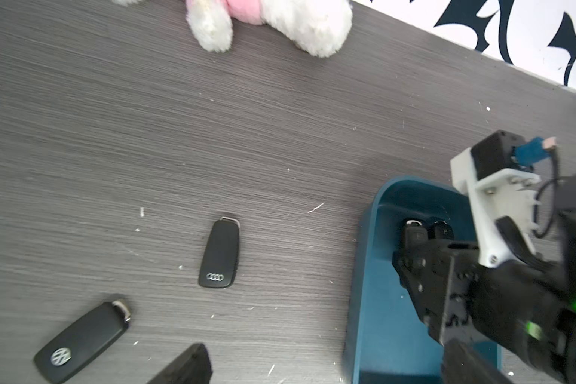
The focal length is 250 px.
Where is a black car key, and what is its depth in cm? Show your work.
Pixel: (94, 332)
Edges: (73, 323), (98, 354)
Apparent size = sqrt((98 - 73)^2 + (354 - 323)^2) = 40 px
True size: about 3.4 cm
Depth = focal length * true size / apparent size = 250 * 3.4 / 40 = 21.2 cm
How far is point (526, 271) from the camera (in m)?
0.155
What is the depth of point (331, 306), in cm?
29.5
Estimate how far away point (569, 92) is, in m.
0.540
